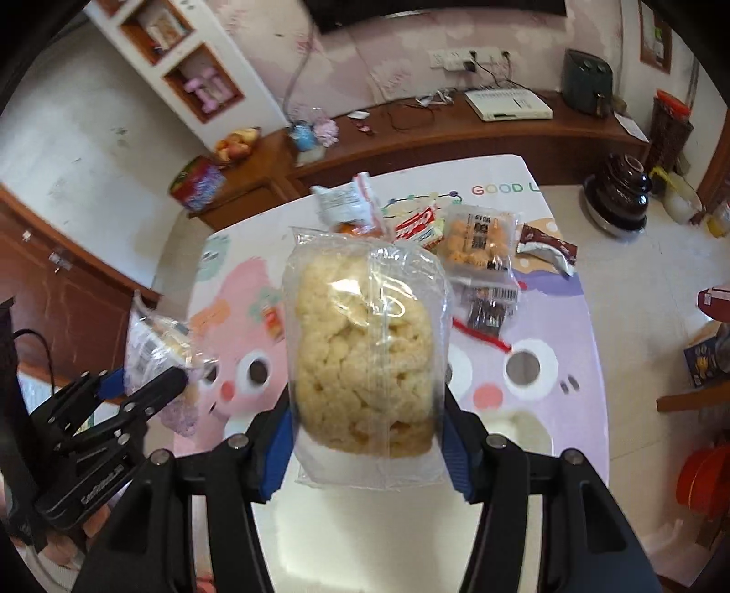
which nearer the point at <568, 311> or the point at <319, 112>: The point at <568, 311>.
true distance the point at <179, 181> to the point at <319, 112>: 0.711 meters.
lens-to-point at <374, 119> distance: 1.048 meters.
